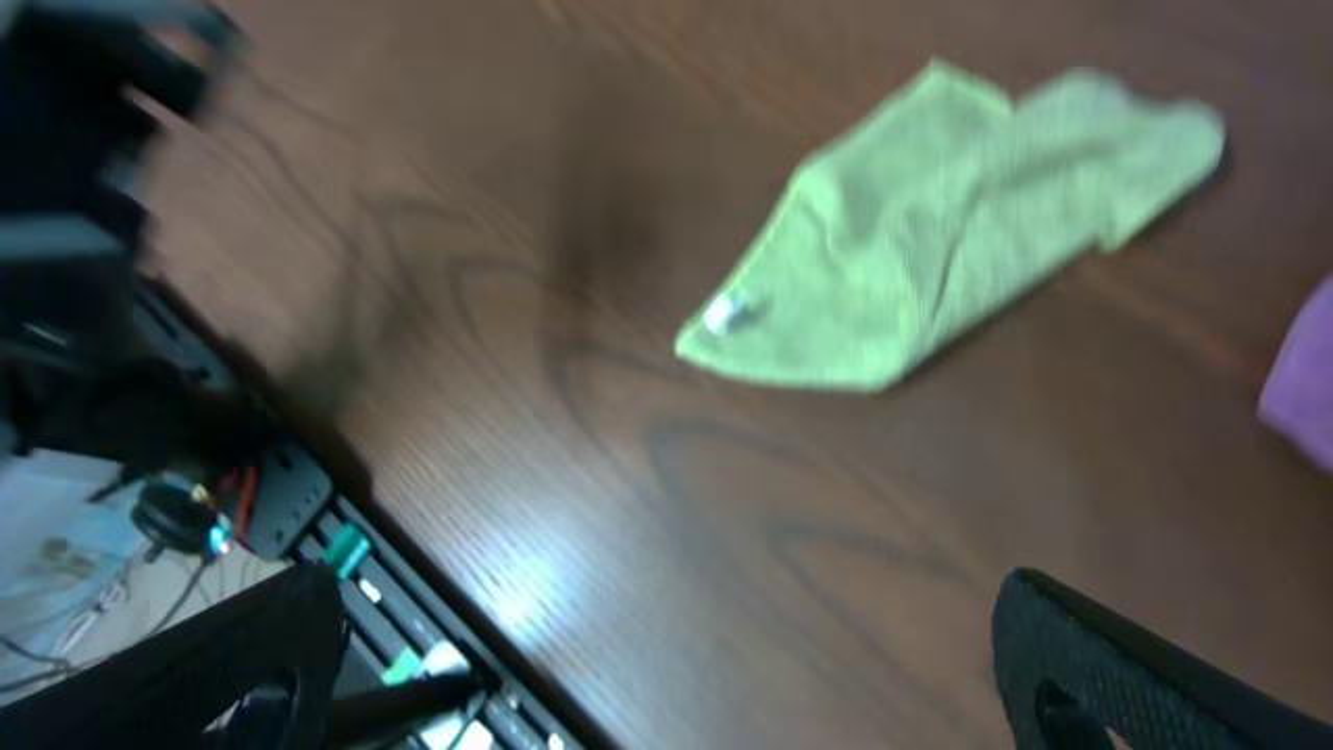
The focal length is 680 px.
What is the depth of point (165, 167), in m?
0.616
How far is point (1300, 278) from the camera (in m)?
0.382
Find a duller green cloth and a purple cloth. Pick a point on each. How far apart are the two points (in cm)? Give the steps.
Duller green cloth: at (969, 188), depth: about 38.9 cm
Purple cloth: at (1298, 388), depth: about 34.0 cm
Difference in the image plane: about 18.5 cm
Depth difference = 38.9 - 34.0 = 4.9 cm
Total distance = sqrt(difference in the image plane^2 + depth difference^2) = sqrt(18.5^2 + 4.9^2) = 19.1 cm
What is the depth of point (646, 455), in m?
0.436
